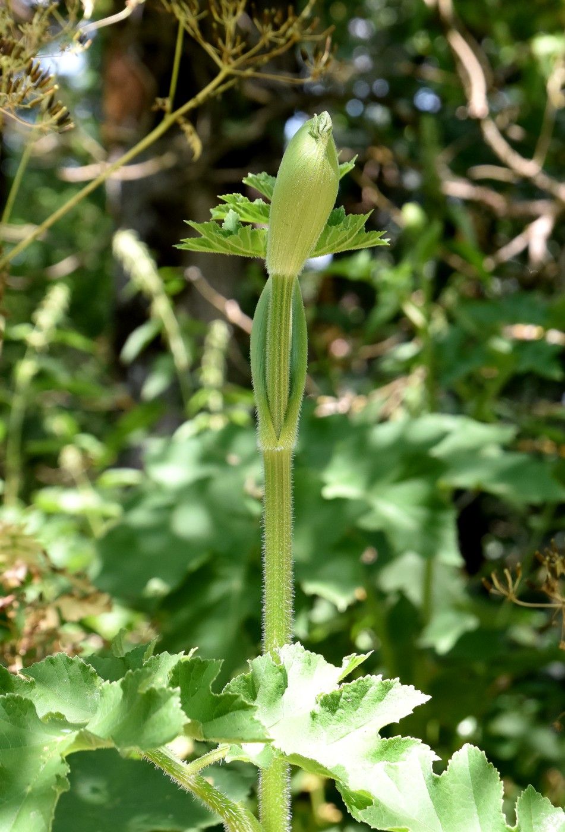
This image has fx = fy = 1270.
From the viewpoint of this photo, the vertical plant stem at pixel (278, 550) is 802mm away.
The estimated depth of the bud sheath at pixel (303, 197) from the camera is 734mm.
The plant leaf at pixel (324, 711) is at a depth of 759mm.
